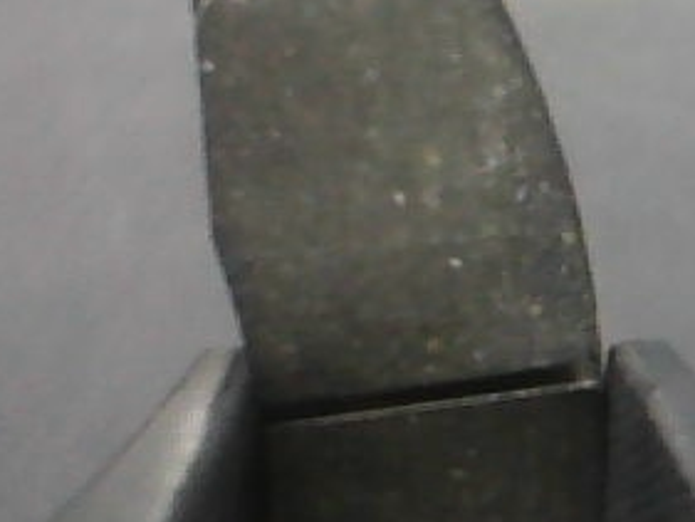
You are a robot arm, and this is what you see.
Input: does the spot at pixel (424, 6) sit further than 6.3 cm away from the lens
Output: Yep.
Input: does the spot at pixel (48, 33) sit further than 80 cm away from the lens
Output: Nope.
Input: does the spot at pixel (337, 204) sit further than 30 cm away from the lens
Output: Nope.
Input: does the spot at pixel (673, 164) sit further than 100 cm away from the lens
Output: Nope.
